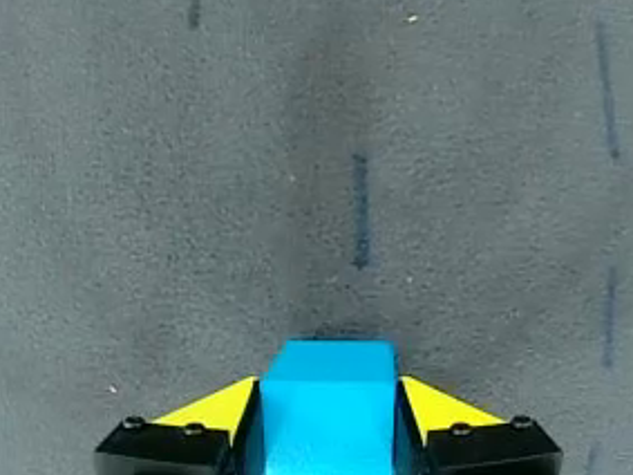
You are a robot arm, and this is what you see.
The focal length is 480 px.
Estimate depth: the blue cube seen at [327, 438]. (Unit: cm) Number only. 9.6
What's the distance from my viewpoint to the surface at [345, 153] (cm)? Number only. 12.9
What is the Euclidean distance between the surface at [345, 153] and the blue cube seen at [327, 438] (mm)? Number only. 75
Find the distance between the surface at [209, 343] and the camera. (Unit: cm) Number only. 13.4
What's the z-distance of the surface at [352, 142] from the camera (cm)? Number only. 12.9
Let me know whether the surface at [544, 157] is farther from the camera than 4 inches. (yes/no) yes
